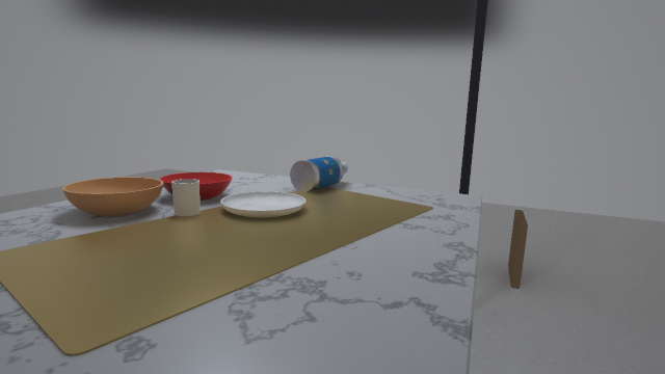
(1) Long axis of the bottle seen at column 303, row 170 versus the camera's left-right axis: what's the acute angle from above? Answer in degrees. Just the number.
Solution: 58
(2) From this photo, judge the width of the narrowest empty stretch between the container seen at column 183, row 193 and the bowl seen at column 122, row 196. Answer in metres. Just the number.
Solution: 0.023
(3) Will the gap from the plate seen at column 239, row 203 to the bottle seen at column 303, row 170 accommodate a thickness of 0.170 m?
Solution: no
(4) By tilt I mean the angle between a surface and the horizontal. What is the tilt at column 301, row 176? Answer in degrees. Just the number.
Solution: 90
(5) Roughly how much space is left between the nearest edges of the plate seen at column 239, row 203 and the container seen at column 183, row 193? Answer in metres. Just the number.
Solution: 0.032
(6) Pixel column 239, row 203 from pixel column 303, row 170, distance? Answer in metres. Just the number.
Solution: 0.166
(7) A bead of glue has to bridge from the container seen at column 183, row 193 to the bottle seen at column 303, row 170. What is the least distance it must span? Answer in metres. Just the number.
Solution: 0.228
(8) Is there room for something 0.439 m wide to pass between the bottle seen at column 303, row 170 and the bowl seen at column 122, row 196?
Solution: no
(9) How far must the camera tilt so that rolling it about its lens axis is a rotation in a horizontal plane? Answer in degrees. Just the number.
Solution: 79
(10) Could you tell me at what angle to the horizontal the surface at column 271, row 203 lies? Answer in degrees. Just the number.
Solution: 2
